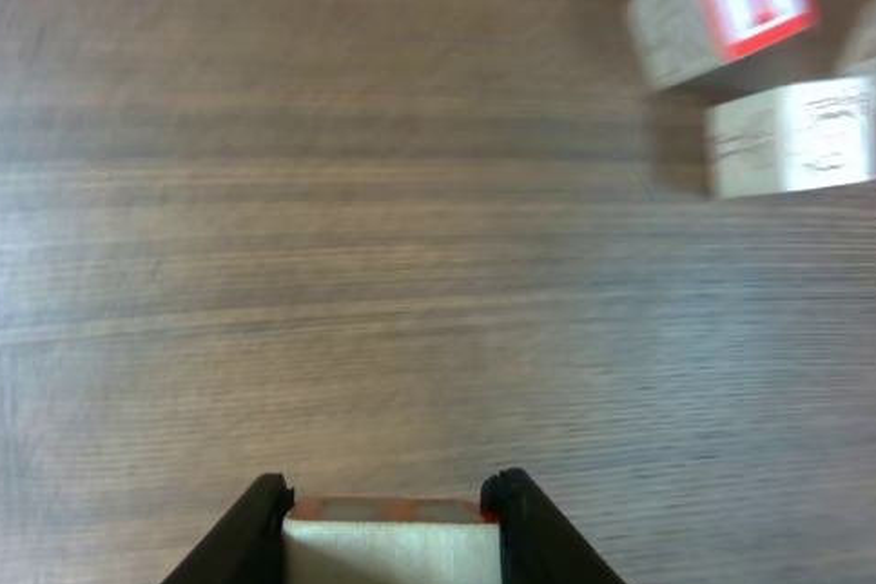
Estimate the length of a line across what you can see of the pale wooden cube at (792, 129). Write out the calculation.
Physical size ≈ 2.9 cm
Edge pixels: (787, 86), (800, 189)
Size in the image = √((800 − 787)² + (189 − 86)²) = 104 px
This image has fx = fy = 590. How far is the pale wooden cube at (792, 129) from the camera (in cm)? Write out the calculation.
Depth = focal length × physical size ÷ size in the image = 590 × 2.9 ÷ 104 = 16.5 cm
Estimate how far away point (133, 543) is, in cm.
16.7
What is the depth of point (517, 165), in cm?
18.2
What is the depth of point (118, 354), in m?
0.16
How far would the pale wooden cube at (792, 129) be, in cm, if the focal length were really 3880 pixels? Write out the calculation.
Depth = focal length × physical size ÷ size in the image = 3880 × 2.9 ÷ 104 = 108.2 cm
